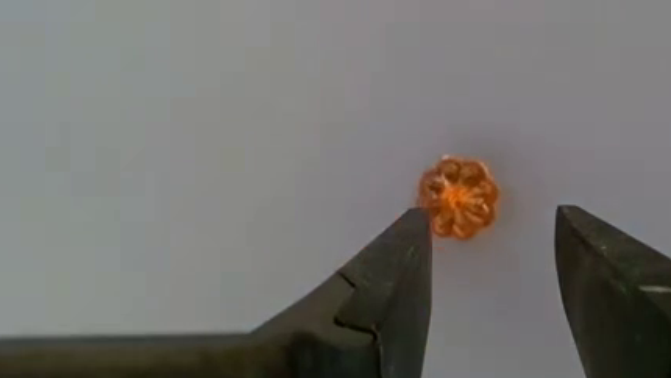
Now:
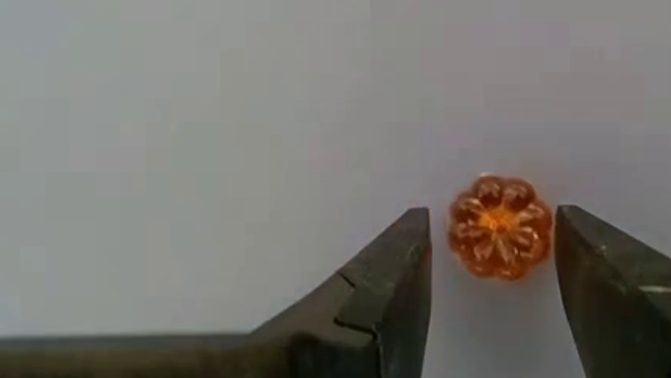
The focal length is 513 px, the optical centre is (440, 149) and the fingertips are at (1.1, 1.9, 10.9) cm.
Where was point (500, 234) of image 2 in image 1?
[457, 204]
